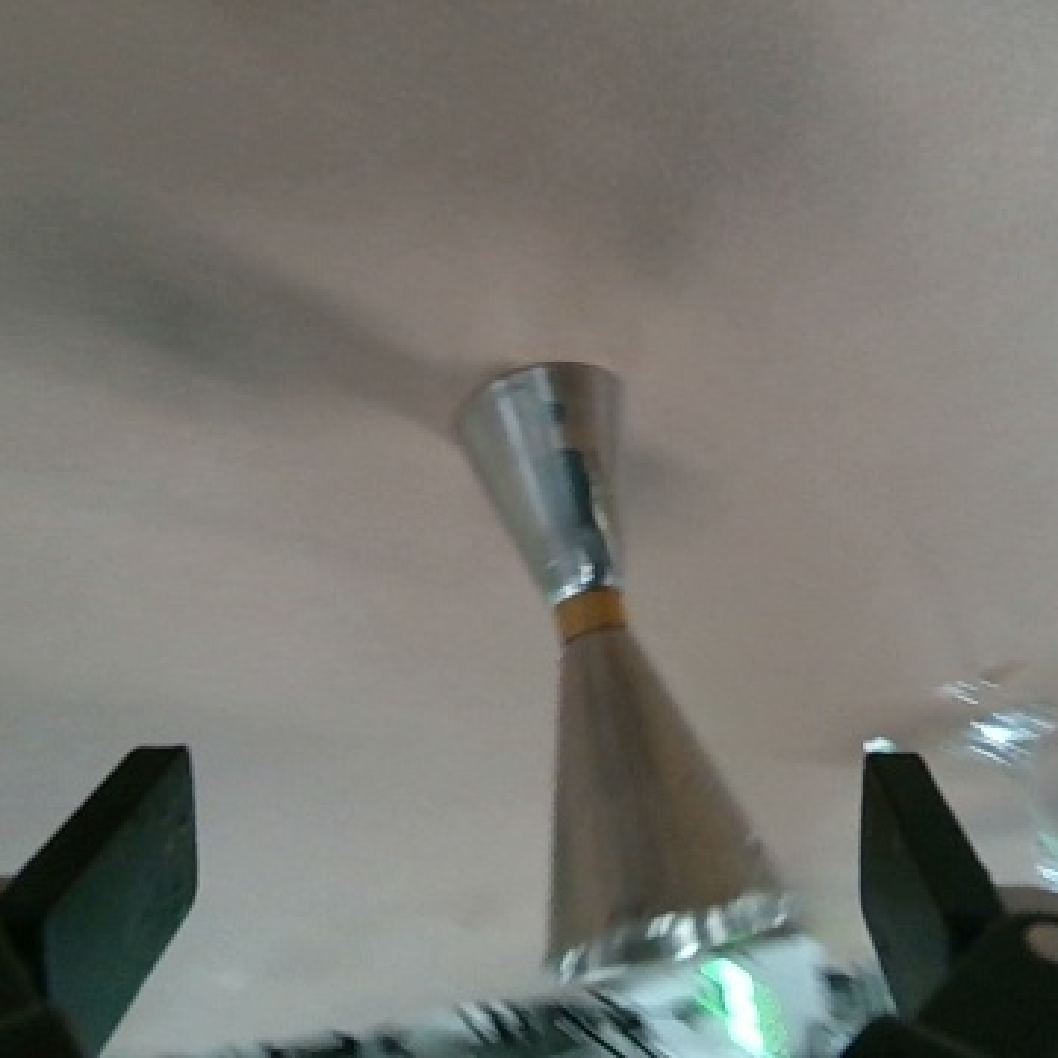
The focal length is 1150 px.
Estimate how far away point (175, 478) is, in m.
0.251
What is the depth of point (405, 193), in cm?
19.9
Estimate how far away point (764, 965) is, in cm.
115.3
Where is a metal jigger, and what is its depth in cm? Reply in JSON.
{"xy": [658, 859], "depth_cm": 19.3}
